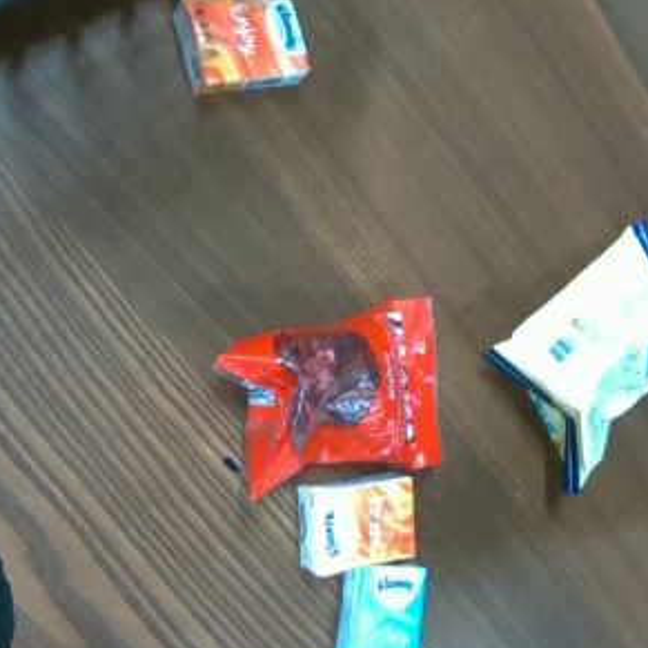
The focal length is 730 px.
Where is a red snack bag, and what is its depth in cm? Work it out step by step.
Location: (341, 379)
Opposite edges: (322, 327), (346, 461)
Apparent span = sqrt((346 - 322)**2 + (461 - 327)**2) = 136 px
True span ~ 8.4 cm
Depth = focal length * true span / apparent span = 730 * 8.4 / 136 = 45.1 cm
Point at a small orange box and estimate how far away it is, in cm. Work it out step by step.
Location: (239, 30)
Opposite edges: (181, 46), (300, 35)
Apparent span = sqrt((300 - 181)**2 + (46 - 35)**2) = 120 px
True span ~ 7.5 cm
Depth = focal length * true span / apparent span = 730 * 7.5 / 120 = 45.6 cm
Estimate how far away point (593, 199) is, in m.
0.624
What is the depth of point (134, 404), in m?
0.410
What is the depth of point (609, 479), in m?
0.599
